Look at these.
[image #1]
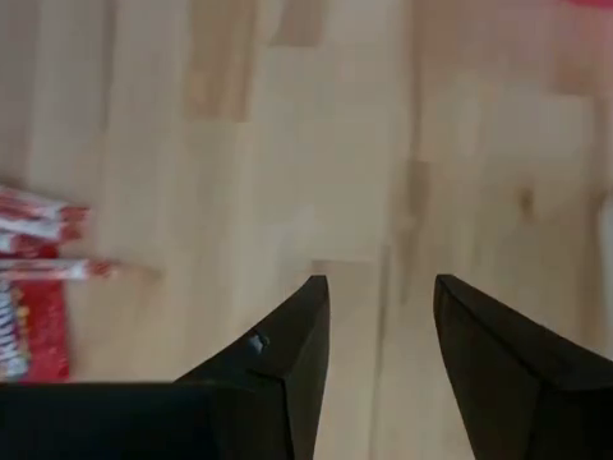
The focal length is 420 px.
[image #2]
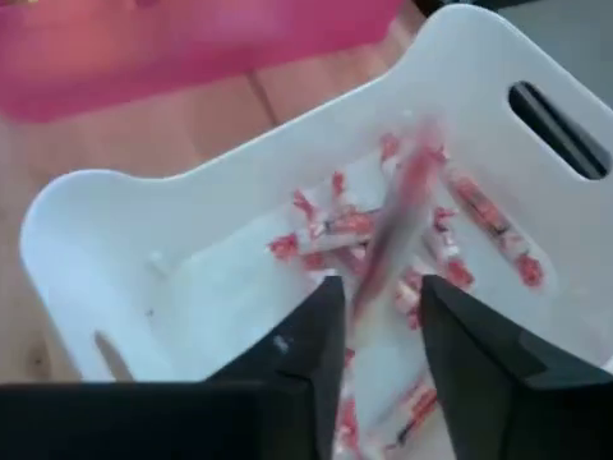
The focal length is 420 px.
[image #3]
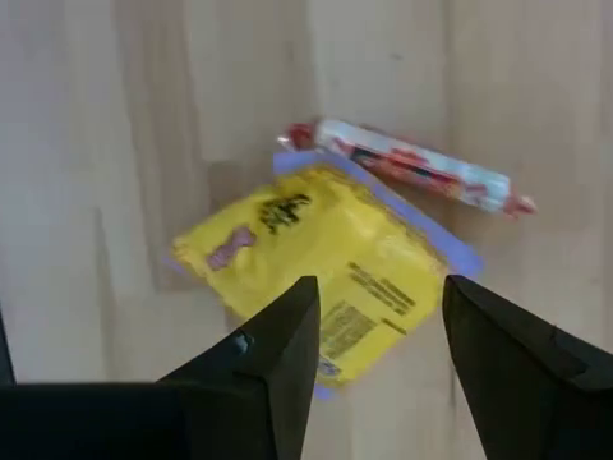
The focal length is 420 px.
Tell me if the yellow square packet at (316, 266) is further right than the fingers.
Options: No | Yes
No
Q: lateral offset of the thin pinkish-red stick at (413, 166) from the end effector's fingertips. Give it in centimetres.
Right: 0.8 cm.
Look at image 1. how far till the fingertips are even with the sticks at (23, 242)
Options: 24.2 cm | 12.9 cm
12.9 cm
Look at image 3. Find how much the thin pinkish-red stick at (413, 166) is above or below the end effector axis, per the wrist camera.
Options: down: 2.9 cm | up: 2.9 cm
up: 2.9 cm
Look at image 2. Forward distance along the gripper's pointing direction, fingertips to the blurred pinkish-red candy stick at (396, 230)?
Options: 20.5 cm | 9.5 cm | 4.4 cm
9.5 cm
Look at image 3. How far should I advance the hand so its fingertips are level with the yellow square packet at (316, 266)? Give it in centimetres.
2.1 cm.
